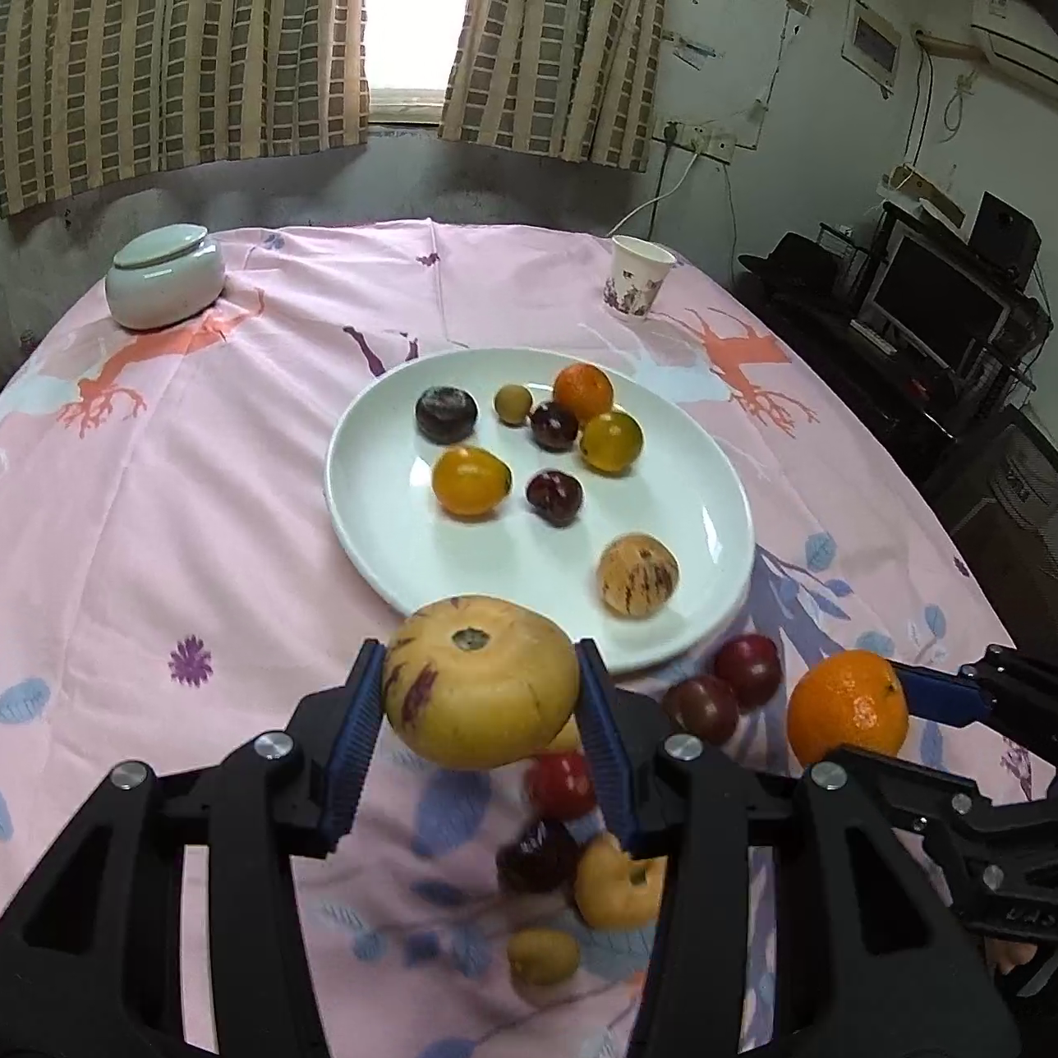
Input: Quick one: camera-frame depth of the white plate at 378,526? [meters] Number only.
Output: 0.266
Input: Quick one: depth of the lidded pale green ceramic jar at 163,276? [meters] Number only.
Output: 0.383
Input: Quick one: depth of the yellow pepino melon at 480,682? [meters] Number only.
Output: 0.097
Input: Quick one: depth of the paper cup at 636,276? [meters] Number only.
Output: 0.465
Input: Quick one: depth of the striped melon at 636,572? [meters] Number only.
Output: 0.233
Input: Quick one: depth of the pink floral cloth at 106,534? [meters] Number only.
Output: 0.250
